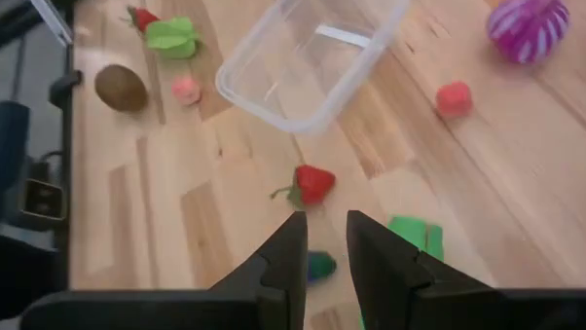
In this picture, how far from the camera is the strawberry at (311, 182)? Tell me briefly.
About 26.3 cm from the camera.
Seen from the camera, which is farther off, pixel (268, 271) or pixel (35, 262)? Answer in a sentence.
That's pixel (35, 262).
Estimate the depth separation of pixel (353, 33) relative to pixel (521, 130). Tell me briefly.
9.2 cm more distance.
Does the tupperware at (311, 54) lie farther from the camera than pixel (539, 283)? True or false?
True
